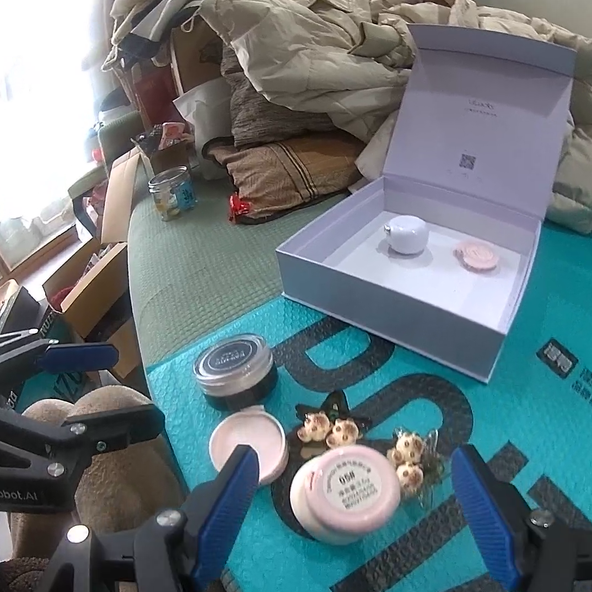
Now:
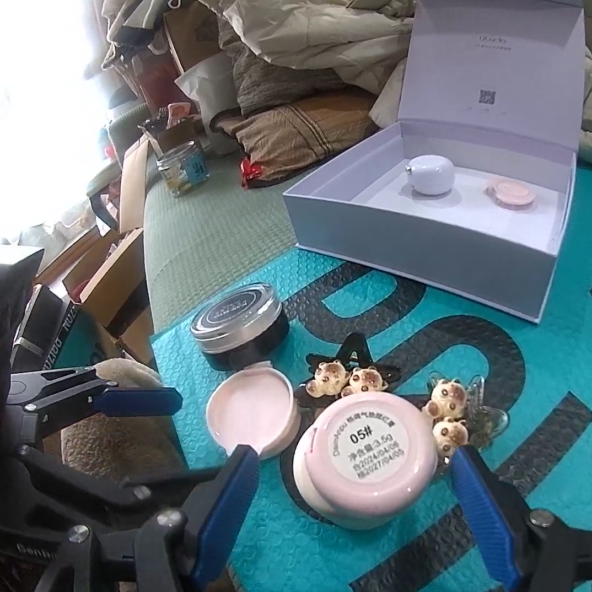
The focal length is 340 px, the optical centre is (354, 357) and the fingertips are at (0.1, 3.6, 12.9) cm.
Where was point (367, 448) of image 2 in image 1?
[351, 487]
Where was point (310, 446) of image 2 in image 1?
[309, 484]
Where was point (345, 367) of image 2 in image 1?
[329, 418]
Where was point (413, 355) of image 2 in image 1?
[381, 407]
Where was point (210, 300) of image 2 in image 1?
[205, 341]
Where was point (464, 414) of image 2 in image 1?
[421, 460]
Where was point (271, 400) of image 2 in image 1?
[265, 439]
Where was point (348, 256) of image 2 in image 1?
[329, 311]
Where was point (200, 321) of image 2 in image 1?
[202, 366]
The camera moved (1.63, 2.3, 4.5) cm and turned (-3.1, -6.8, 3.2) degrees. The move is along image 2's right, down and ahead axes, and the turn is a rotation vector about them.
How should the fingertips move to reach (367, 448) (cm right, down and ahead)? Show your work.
In image 1: (351, 487)
Lens distortion: small
Without the rotation = (351, 487) rotated by (3.1, 6.8, -3.2) degrees = (398, 466)
Shift in x = 398 − 367 = 31 px
Pixels from centre = 398 − 354 = 44 px
Depth = (focal length × move right − pixels from centre × move ahead) / shift = (340 × 1.63 − 44 × 4.5) / 31 = (554.2 − 198) / 31 = 356.2 / 31 = 11.5 cm
Right of the camera = (x − centre x) × depth / focal length = (367 − 354) × 11.5 / 340 = 0.4 cm
Down from the camera = (y − centre y) × depth / focal length = (448 − 357) × 11.5 / 340 = 3.1 cm
From the fingertips = (right, down, depth) − fingertips = (0.4, 3.1, 11.5) − (0.1, 3.6, 12.9) = (0.3, -0.5, -1.4) cm
Between the fingers? yes
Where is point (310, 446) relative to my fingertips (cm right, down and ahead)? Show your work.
In image 1: (309, 484)
Lens distortion: small
Without the rotation = (309, 484) rotated by (3.1, 6.8, -3.2) degrees = (357, 464)
Shift in x = 357 − 310 = 47 px
Pixels from centre = 357 − 354 = 3 px
Depth = (focal length × move right − pixels from centre × move ahead) / shift = (340 × 1.63 − 3 × 4.5) / 47 = (554.2 − 13.5) / 47 = 540.7 / 47 = 11.5 cm
Right of the camera = (x − centre x) × depth / focal length = (310 − 354) × 11.5 / 340 = -1.5 cm
Down from the camera = (y − centre y) × depth / focal length = (446 − 357) × 11.5 / 340 = 3.0 cm
From the fingertips = (right, down, depth) − fingertips = (-1.5, 3.0, 11.5) − (0.1, 3.6, 12.9) = (-1.6, -0.6, -1.4) cm
Between the fingers? yes
